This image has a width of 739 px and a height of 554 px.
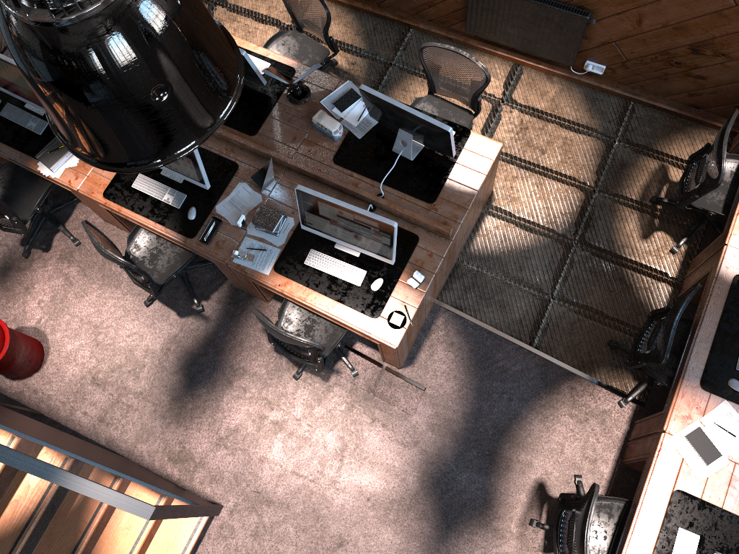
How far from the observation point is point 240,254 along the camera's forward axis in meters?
4.55

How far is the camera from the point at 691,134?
215 inches

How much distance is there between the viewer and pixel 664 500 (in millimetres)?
3849

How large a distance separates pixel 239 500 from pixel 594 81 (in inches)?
180

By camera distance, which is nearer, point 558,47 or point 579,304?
point 579,304

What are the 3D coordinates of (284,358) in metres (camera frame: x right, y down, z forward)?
(-0.67, 0.65, 5.07)

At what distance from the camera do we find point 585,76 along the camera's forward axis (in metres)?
5.62

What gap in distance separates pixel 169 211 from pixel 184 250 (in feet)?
1.14

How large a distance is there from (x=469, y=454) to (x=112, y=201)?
10.7 ft

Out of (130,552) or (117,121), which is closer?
(117,121)

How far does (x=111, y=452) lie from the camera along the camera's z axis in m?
4.80

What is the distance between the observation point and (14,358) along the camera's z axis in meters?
4.88

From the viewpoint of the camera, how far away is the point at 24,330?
17.5 feet

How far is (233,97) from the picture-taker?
1387 mm

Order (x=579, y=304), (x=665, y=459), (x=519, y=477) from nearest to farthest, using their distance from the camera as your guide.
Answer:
(x=665, y=459) → (x=519, y=477) → (x=579, y=304)

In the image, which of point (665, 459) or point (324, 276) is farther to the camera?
point (324, 276)

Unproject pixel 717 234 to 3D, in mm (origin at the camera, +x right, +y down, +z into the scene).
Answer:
(2793, -344, 5134)

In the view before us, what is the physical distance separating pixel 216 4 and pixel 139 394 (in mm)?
3860

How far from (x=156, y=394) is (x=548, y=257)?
10.9 ft

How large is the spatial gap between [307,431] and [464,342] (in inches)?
54.9

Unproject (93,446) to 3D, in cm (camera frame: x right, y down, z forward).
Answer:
(-201, 124, 466)

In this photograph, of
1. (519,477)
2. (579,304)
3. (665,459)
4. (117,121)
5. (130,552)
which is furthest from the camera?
(579,304)

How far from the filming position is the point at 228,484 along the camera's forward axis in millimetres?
4790
